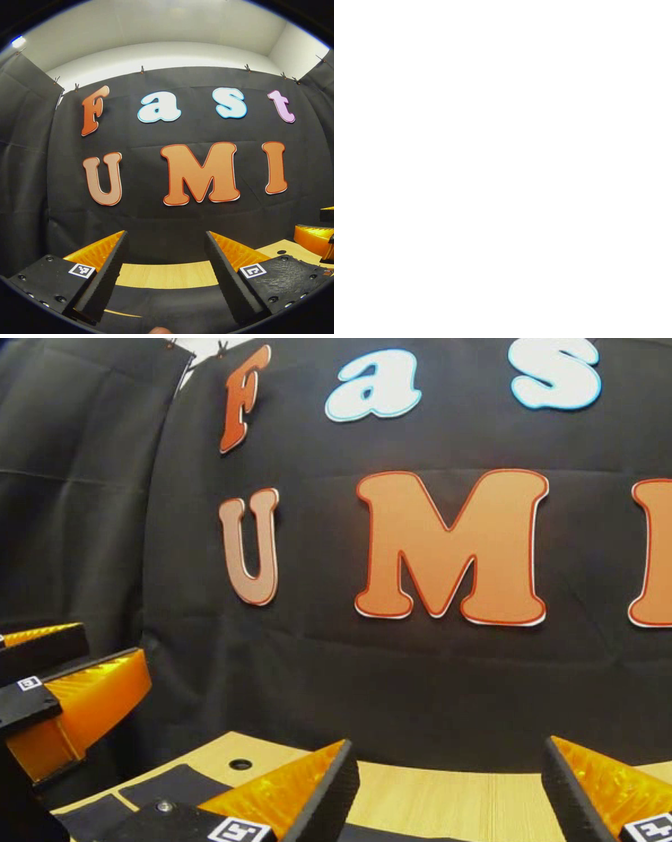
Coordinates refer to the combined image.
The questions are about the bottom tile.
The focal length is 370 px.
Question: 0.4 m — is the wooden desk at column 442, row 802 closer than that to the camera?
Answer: No.

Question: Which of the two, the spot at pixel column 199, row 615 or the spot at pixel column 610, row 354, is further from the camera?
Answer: The spot at pixel column 199, row 615.

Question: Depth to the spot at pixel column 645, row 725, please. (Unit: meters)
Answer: About 0.504 m.

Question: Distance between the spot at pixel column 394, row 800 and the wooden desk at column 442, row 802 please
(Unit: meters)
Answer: About 0.095 m.

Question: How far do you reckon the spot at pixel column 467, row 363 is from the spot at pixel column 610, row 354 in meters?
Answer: About 0.325 m.

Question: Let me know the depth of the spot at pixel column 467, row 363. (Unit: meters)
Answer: About 0.611 m.

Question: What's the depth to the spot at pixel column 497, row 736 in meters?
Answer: About 0.644 m.

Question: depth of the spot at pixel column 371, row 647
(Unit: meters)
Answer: About 0.746 m.

